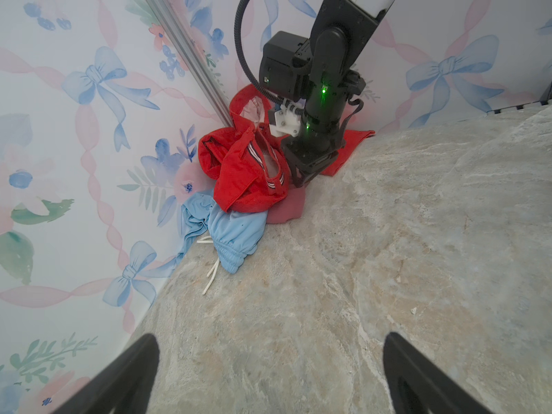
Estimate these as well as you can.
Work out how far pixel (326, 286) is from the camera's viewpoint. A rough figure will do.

Approximately 368 millimetres.

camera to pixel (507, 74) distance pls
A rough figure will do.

Approximately 446 millimetres.

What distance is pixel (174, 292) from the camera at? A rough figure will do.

Approximately 527 millimetres.

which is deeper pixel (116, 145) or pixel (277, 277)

Pixel (116, 145).

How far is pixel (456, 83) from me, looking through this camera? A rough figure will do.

Approximately 486 millimetres.

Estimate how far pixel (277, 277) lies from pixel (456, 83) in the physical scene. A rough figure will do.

Approximately 513 millimetres.

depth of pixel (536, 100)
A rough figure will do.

Approximately 454 millimetres.

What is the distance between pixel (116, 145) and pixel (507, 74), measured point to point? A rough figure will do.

Approximately 801 millimetres.

